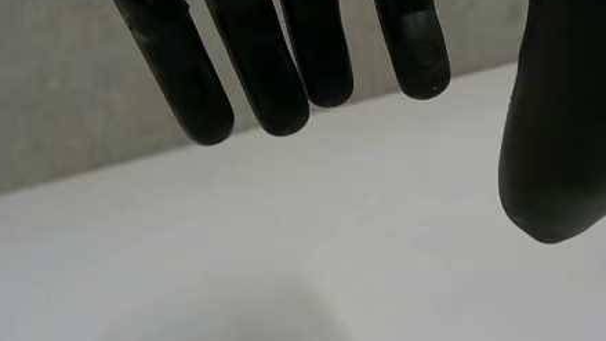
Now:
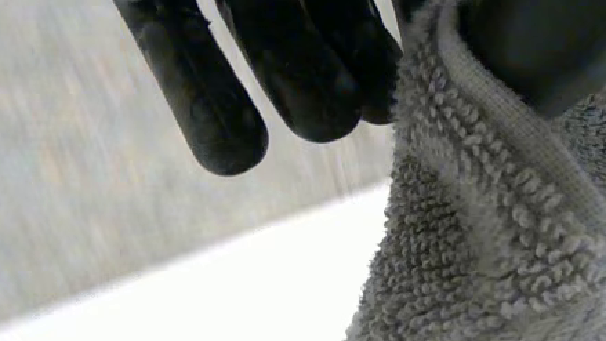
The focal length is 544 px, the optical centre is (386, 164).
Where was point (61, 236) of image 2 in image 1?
[81, 104]
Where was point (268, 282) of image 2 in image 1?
[291, 168]
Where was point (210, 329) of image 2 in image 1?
[227, 206]
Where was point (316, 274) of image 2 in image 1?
[343, 163]
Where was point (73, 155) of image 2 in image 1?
[96, 18]
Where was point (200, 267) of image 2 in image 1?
[223, 150]
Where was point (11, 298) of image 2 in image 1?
[30, 163]
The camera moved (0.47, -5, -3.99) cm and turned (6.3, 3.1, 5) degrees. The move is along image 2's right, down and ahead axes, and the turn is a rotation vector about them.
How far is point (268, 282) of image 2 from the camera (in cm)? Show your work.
In image 1: (291, 168)
Lens distortion: small
Without the rotation = (291, 168) rotated by (-6.3, -3.1, -5) degrees = (263, 238)
Shift in y = 238 - 282 = -44 px
Pixels from centre = 238 - 164 = 74 px
Depth = (focal length * move down - pixels from centre * move ahead) / shift = (544 * (-5) - 74 * (-3.99)) / (-44) = (-2720 - (-295.26)) / (-44) = -2424.74 / (-44) = 55.1 cm
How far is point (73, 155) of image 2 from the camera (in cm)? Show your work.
In image 1: (96, 18)
Lens distortion: small
Without the rotation = (96, 18) rotated by (-6.3, -3.1, -5) degrees = (54, 104)
Shift in y = 104 - 155 = -51 px
Pixels from centre = 104 - 164 = -60 px
Depth = (focal length * move down - pixels from centre * move ahead) / shift = (544 * (-5) - (-60) * (-3.99)) / (-51) = (-2720 - 239.4) / (-51) = -2959.4 / (-51) = 58.0 cm
